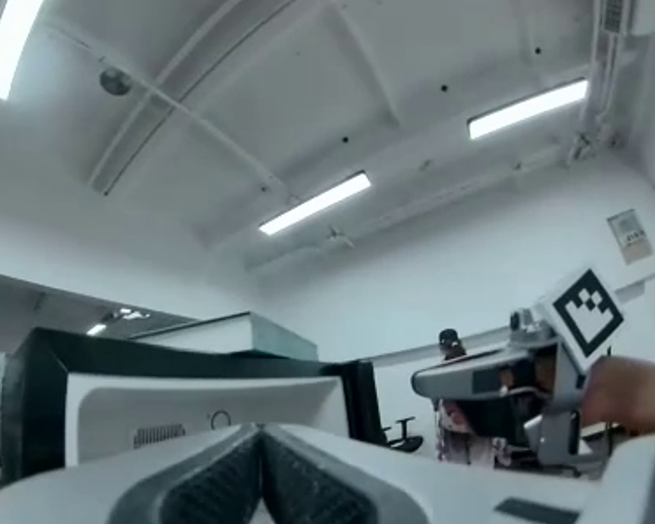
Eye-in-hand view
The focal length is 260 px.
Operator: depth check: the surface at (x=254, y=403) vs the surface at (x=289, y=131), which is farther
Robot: The surface at (x=289, y=131)
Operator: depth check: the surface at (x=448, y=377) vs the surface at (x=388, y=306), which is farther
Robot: The surface at (x=388, y=306)
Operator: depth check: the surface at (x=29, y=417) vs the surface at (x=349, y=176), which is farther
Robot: The surface at (x=349, y=176)
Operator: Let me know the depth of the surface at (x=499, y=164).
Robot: 2.9 m
